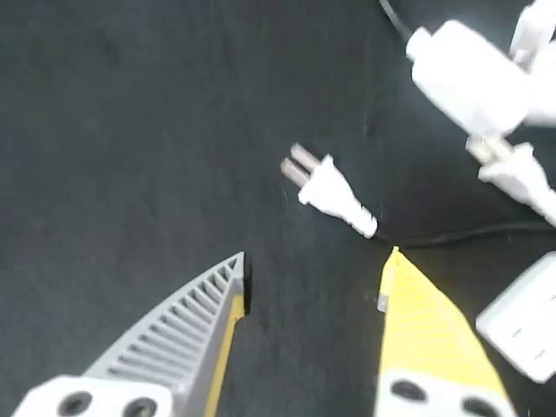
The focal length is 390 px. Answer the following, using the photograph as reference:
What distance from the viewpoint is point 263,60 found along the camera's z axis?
20.0 cm

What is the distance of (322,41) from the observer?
0.197 m

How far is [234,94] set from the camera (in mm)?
201

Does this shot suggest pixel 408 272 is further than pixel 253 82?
No

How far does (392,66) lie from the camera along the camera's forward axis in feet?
0.636

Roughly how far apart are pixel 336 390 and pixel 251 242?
8.2 centimetres

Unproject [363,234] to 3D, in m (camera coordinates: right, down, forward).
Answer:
(0.046, 0.015, 0.193)

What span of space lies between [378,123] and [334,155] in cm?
2.6

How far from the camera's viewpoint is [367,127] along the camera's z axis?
19.4 cm

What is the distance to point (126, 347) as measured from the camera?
8.7cm

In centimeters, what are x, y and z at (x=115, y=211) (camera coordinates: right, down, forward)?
(-8.0, 0.4, 20.6)

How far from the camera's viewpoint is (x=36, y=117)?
0.696ft

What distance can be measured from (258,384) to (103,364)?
12.9 cm

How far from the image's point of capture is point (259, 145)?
19.9 cm

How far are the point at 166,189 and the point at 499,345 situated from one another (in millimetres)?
172

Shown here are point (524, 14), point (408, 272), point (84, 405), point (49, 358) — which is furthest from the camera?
point (49, 358)

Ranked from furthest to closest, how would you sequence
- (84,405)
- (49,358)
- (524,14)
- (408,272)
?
(49,358) > (524,14) > (408,272) > (84,405)

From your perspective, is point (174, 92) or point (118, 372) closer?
point (118, 372)

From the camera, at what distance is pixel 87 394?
0.235 ft

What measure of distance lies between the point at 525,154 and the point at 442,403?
0.139m

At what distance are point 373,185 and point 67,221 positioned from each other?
0.522 ft

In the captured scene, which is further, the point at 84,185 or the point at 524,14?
the point at 84,185

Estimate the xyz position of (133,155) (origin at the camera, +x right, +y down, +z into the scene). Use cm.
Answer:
(-7.0, -2.5, 20.6)
